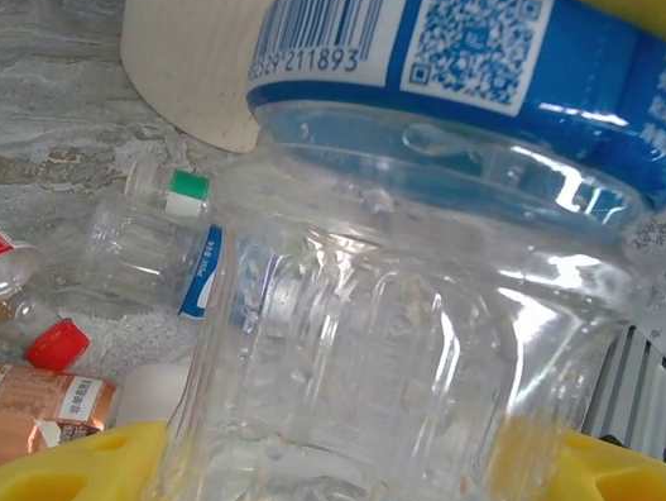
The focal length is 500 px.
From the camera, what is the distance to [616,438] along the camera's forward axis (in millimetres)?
512

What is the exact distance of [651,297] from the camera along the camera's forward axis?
0.640m

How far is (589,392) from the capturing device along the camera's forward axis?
0.542 metres

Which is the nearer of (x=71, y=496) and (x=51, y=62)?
(x=71, y=496)

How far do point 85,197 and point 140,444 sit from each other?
13.41 inches

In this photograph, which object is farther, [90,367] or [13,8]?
[13,8]

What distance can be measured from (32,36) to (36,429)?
37.1 centimetres

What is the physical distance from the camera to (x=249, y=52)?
1.265 feet

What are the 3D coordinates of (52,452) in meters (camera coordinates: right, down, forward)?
(-0.044, 0.032, 0.076)

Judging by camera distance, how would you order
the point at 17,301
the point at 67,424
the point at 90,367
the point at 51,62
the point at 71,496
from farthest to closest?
1. the point at 51,62
2. the point at 90,367
3. the point at 17,301
4. the point at 67,424
5. the point at 71,496

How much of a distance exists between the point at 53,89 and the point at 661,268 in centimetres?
69.5

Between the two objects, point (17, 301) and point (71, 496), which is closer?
point (71, 496)

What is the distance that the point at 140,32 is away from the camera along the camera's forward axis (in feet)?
1.381

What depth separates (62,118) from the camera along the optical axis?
1.326ft

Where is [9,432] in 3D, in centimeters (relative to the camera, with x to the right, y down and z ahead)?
(-14.9, 8.3, 22.1)

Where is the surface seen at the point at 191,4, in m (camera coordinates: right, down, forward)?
(-0.105, -0.182, 0.369)

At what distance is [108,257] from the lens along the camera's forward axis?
34.1cm

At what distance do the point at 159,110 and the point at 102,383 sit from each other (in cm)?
28.6

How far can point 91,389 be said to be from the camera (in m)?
0.245

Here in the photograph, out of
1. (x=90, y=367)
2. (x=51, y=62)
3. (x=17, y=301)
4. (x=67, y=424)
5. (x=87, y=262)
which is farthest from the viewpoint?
(x=51, y=62)

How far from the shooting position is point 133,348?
32.8 centimetres

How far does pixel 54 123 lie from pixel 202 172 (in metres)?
0.123
